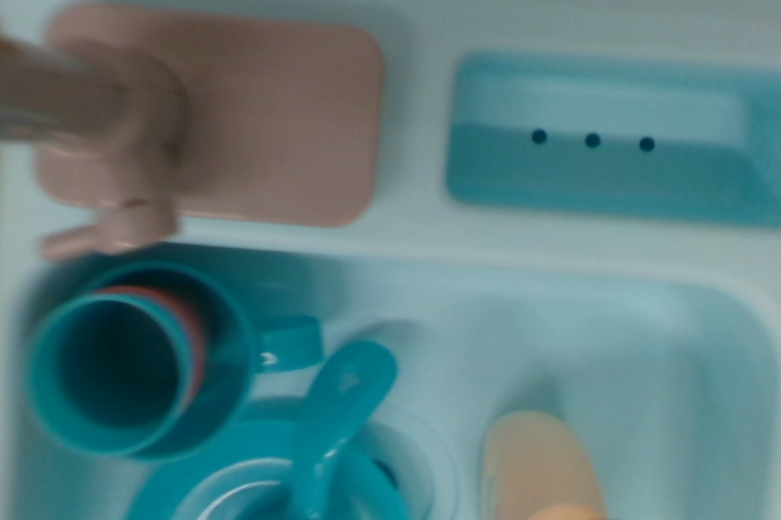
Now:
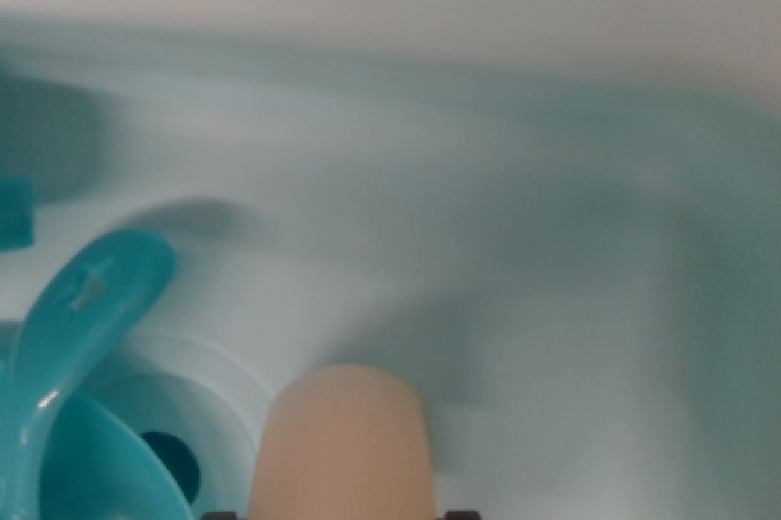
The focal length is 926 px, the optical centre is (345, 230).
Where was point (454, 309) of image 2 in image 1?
[550, 379]
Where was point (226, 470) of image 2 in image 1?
[414, 480]
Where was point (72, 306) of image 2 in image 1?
[340, 390]
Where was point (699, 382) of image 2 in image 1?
[694, 418]
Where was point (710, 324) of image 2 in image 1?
[699, 385]
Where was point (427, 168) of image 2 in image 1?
[532, 298]
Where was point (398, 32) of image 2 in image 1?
[553, 266]
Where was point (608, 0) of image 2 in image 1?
[653, 251]
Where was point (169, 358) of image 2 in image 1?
[379, 414]
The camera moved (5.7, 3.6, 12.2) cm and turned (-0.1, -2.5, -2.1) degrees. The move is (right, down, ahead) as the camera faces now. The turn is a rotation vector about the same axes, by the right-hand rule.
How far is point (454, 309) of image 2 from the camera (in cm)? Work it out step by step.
Same point in image 1: (550, 379)
Lens distortion: small
Without the rotation = (550, 379) rotated by (0.1, 2.5, 2.1) degrees = (587, 387)
Disparity in x = 587 − 454 = 133 px
Pixels from centre = 587 − 345 = 242 px
Depth = (focal length × move right − pixels from centre × move ahead) ÷ disparity = (926 × 5.7 − 242 × 12.2) ÷ 133 = (5278.2 − 2952.4) ÷ 133 = 2325.8 ÷ 133 = 17.5 cm
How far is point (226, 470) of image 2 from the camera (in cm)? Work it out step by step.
Same point in image 1: (414, 480)
Lens distortion: small
Without the rotation = (414, 480) rotated by (0.1, 2.5, 2.1) degrees = (446, 482)
Disparity in x = 446 − 226 = 220 px
Pixels from centre = 446 − 345 = 101 px
Depth = (focal length × move right − pixels from centre × move ahead) ÷ disparity = (926 × 5.7 − 101 × 12.2) ÷ 220 = (5278.2 − 1232.2) ÷ 220 = 4046 ÷ 220 = 18.4 cm
